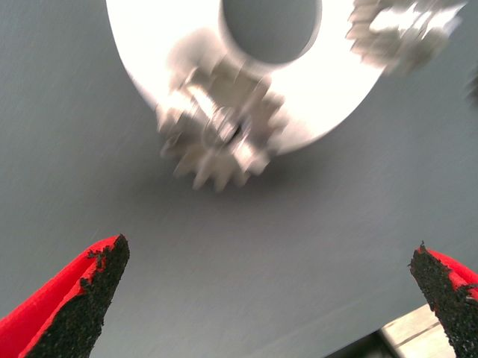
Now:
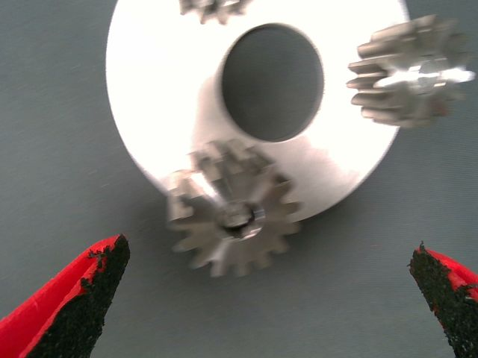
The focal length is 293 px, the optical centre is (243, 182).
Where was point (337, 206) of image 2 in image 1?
[310, 146]
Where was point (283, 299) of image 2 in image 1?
[248, 229]
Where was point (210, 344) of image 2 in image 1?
[175, 264]
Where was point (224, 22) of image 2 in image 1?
out of view
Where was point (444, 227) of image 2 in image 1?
[397, 182]
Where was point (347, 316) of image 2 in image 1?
[302, 252]
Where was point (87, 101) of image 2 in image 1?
out of view
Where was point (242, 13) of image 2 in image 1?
out of view
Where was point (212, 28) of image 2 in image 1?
out of view
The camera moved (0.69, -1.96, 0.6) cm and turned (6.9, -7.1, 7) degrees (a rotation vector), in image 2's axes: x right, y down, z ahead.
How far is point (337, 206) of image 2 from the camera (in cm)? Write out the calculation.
In image 1: (310, 146)
Lens distortion: small
Without the rotation = (310, 146) rotated by (-6.9, 7.1, -7) degrees = (346, 170)
Parallax in y = 170 − 206 = -36 px
Pixels from centre = 170 − 182 = -12 px
Depth = (focal length × move down − pixels from centre × move ahead) ÷ parallax = (293 × (-1.96) − (-12) × 0.6) ÷ (-36) = (-574.28 − (-7.2)) ÷ (-36) = -567.08 ÷ (-36) = 15.8 cm
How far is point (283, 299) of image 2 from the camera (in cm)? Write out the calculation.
In image 1: (248, 229)
Lens distortion: small
Without the rotation = (248, 229) rotated by (-6.9, 7.1, -7) degrees = (293, 264)
Parallax in y = 264 − 299 = -35 px
Pixels from centre = 264 − 182 = 82 px
Depth = (focal length × move down − pixels from centre × move ahead) ÷ parallax = (293 × (-1.96) − 82 × 0.6) ÷ (-35) = (-574.28 − 49.2) ÷ (-35) = -623.48 ÷ (-35) = 17.8 cm
